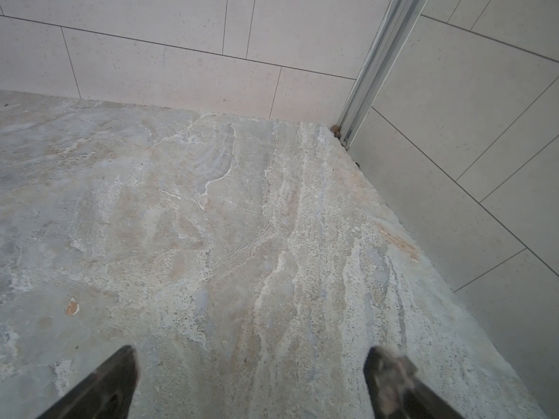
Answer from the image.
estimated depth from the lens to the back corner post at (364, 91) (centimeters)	45.1
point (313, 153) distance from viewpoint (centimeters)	38.4
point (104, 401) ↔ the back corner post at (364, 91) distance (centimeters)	50.1
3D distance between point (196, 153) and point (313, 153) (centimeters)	18.1
